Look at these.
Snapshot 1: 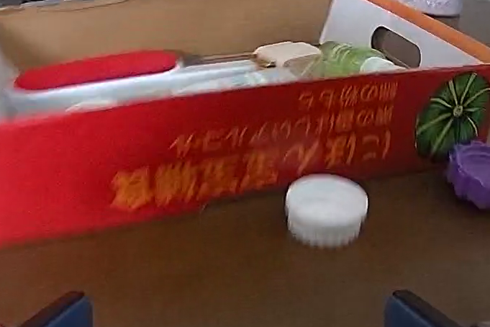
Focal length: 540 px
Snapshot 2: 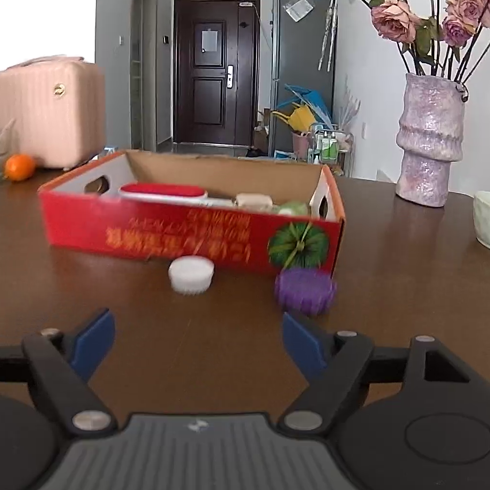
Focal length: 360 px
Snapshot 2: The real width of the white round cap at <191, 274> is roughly 0.042 meters.
